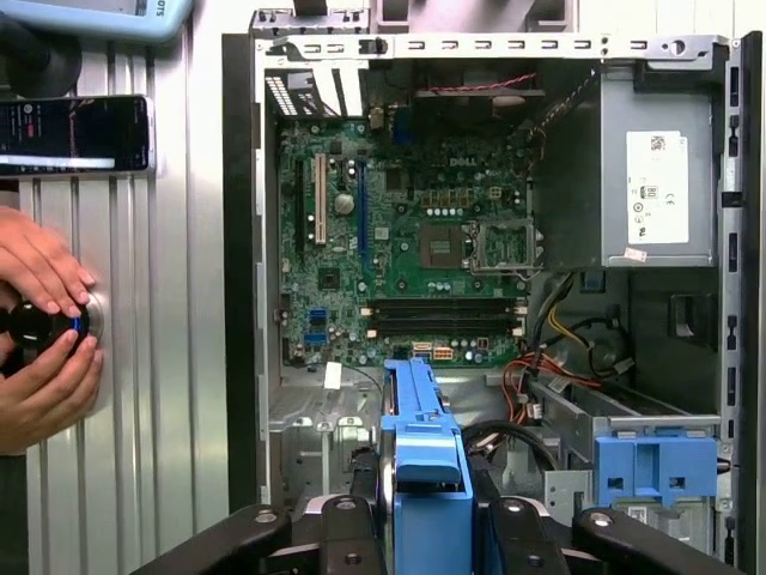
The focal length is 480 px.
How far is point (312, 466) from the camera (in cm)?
48.6
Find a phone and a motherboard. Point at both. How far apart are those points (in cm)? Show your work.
Phone: at (72, 133), depth ≈ 46.9 cm
Motherboard: at (407, 240), depth ≈ 46.6 cm
Difference in the image plane ≈ 35.2 cm
Depth difference = 46.9 − 46.6 = 0.3 cm
Total distance = √(difference in the image plane² + depth difference²) = √(35.2² + 0.3²) = 35.2 cm
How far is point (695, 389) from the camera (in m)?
0.365
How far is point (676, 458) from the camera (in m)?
0.318
